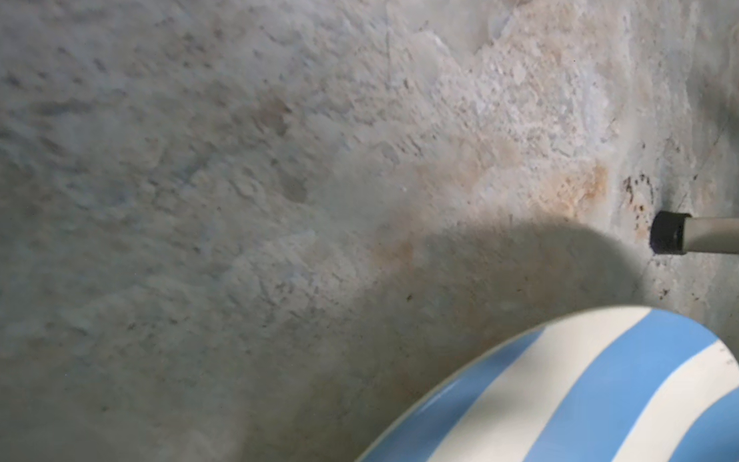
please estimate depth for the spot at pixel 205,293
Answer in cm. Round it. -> about 9 centimetres
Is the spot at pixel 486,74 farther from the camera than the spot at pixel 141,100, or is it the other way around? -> the spot at pixel 486,74
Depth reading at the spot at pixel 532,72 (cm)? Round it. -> about 13 centimetres
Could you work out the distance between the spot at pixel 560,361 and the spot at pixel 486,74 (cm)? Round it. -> about 7 centimetres
